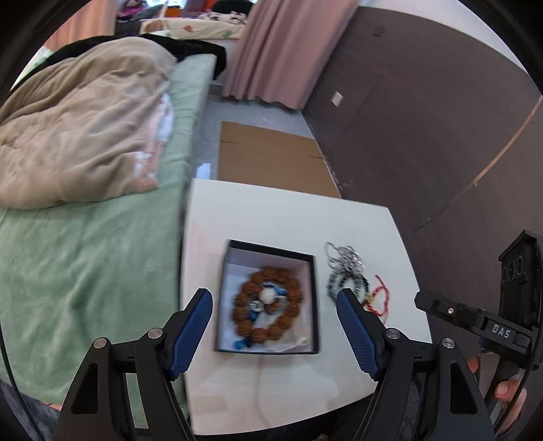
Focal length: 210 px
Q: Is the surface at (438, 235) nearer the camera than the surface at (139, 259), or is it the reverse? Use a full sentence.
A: Between the surface at (438, 235) and the surface at (139, 259), the one closer to the camera is the surface at (139, 259).
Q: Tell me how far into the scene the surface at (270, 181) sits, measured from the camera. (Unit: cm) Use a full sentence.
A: The distance between the lens and the surface at (270, 181) is 103.9 centimetres.
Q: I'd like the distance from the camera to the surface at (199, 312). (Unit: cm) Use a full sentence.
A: Looking through the camera, the surface at (199, 312) is about 9.5 centimetres away.
